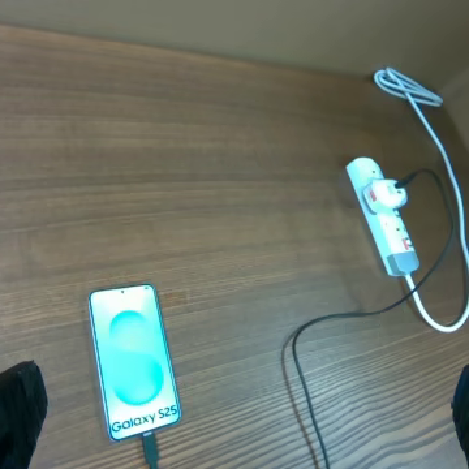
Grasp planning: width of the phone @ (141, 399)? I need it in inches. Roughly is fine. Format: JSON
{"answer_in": 3}
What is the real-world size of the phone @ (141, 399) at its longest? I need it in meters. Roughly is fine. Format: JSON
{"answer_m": 0.14}
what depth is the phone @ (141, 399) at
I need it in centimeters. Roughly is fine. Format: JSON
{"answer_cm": 41}
